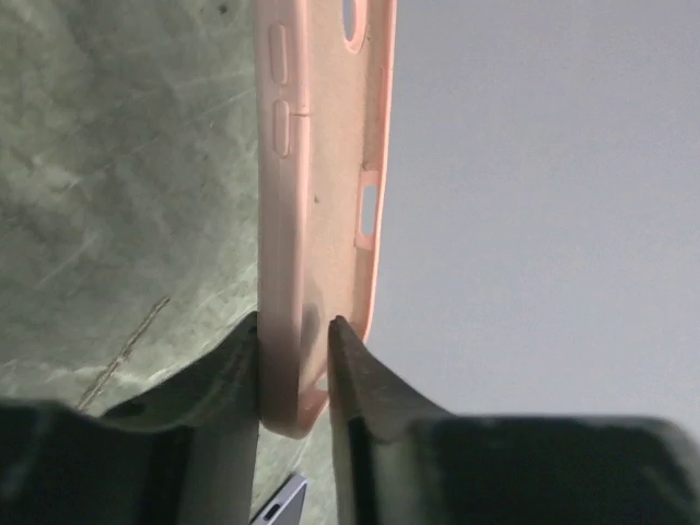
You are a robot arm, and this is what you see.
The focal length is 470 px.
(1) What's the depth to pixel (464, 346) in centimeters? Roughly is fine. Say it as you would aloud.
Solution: forty centimetres
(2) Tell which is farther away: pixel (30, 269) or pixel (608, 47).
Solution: pixel (608, 47)
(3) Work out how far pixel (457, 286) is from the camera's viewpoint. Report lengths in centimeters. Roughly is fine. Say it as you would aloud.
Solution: thirty-four centimetres
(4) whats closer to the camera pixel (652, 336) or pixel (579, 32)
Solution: pixel (579, 32)
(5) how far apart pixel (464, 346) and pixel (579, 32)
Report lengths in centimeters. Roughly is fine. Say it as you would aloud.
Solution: twenty-seven centimetres
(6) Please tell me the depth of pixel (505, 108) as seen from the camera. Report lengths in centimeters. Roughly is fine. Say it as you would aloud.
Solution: twenty-one centimetres
